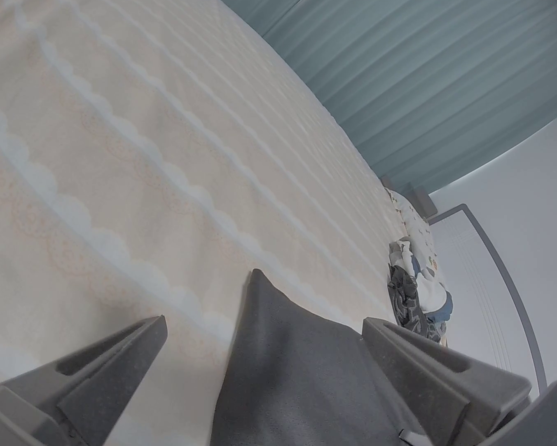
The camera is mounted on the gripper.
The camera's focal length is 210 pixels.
range to the spot at (219, 278): 6 inches
3D distance between the spot at (219, 278) and the spot at (184, 217): 2 inches
true distance the spot at (109, 47) to the spot at (450, 163): 79 inches
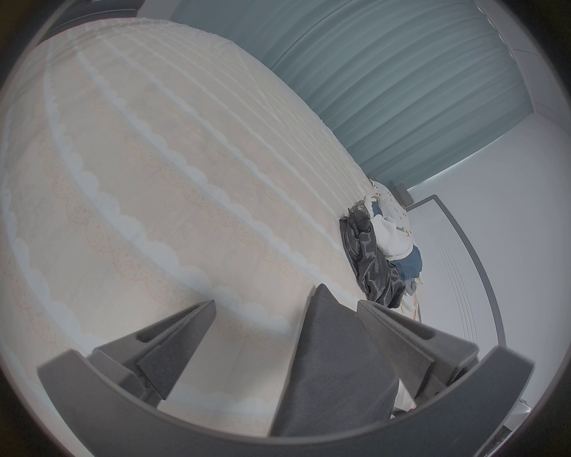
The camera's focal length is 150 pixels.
range to the spot at (249, 101): 11 inches
3D distance between the spot at (249, 101) and the spot at (410, 276): 27 inches
true distance the spot at (288, 148) to the spot at (337, 144): 26 inches
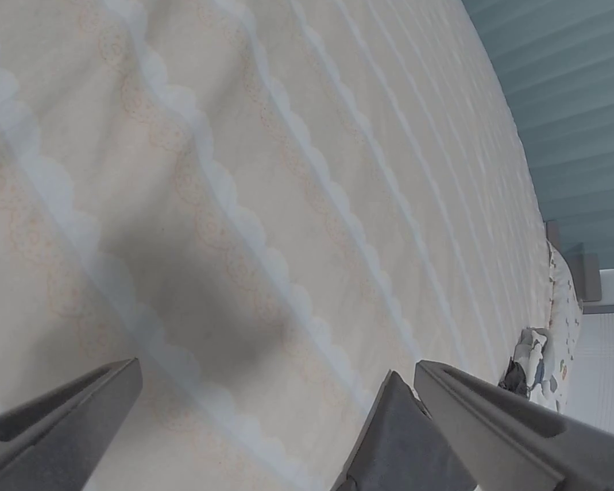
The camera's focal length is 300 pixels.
range to the spot at (225, 95): 6 inches
3D distance between the spot at (520, 72) and the spot at (225, 95): 60 inches
true distance the spot at (423, 348) to the spot at (200, 102): 12 inches
